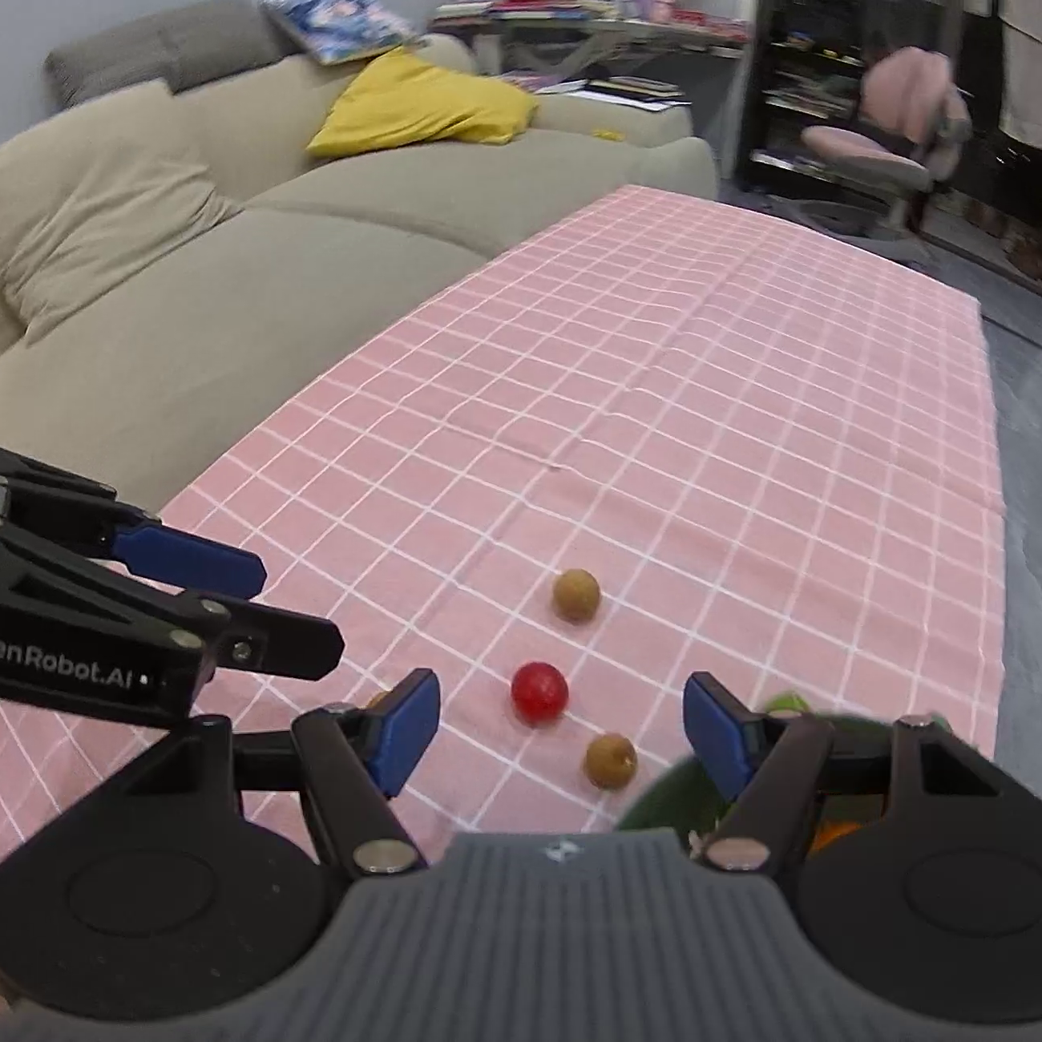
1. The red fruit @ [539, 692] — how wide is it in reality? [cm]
2.9 cm
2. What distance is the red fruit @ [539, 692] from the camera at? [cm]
28.4 cm
